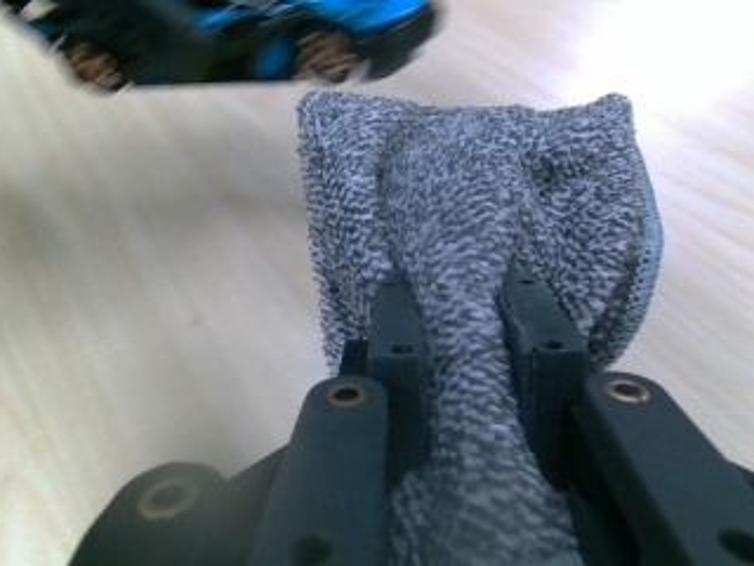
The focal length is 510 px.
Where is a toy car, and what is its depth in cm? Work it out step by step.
Location: (140, 41)
Edges: (50, 44), (422, 44)
Apparent size = 422 - 50 = 372 px
Actual size ~ 12.9 cm
Depth = focal length * actual size / apparent size = 510 * 12.9 / 372 = 17.7 cm
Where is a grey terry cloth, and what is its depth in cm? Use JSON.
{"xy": [453, 192], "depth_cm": 10.7}
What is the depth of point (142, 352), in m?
0.207
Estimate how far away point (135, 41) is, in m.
0.163
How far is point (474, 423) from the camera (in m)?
0.076
